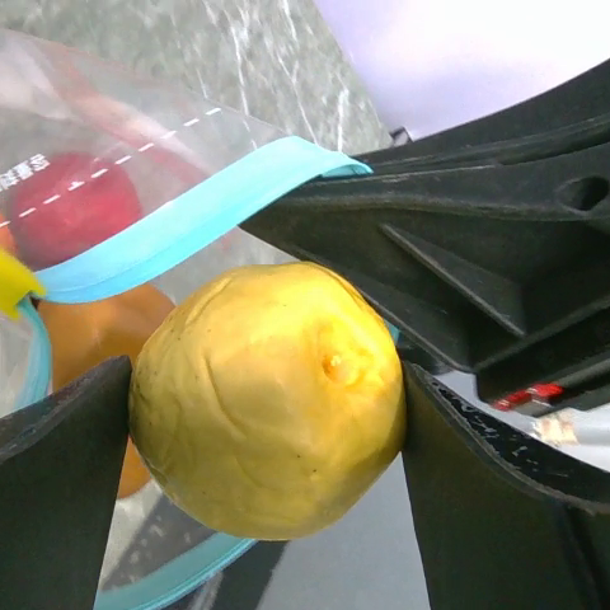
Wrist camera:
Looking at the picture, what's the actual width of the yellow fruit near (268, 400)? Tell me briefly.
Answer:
6.4 centimeters wide.
